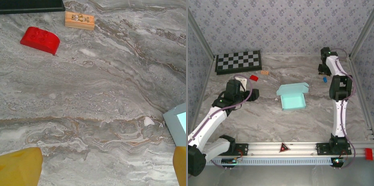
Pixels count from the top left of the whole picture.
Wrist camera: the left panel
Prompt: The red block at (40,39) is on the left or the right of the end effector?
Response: Left.

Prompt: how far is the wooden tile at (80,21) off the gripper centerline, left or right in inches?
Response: Left: 2.2 inches.

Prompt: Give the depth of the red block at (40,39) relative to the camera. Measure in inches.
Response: About 10.9 inches.

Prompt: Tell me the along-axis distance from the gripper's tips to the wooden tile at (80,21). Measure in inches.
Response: About 11.4 inches.

